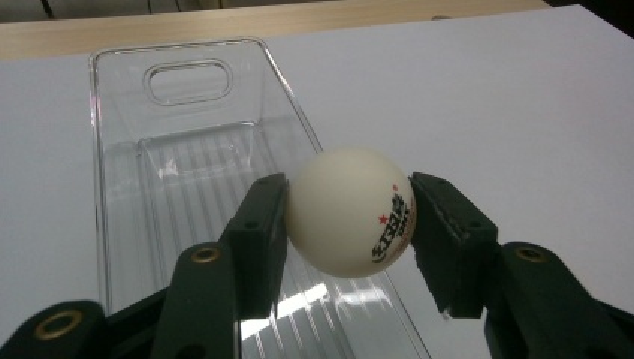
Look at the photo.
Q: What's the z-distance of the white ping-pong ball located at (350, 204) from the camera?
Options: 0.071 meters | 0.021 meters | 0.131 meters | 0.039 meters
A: 0.071 meters
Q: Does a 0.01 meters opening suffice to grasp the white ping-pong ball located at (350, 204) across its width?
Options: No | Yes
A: No
